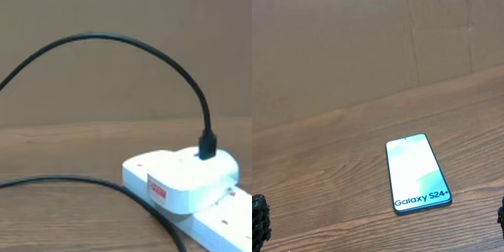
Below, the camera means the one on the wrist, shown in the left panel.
the point at 69,165 or the white block near 181,176 nearer to camera
Reply in plain English.
=> The white block near 181,176 is closer to the camera.
distance camera the point at 25,42
Reply in plain English.
=> 0.597 m, roughly.
Depth reading at the point at 76,133? Reply in plain English.
=> It's 0.612 m away.
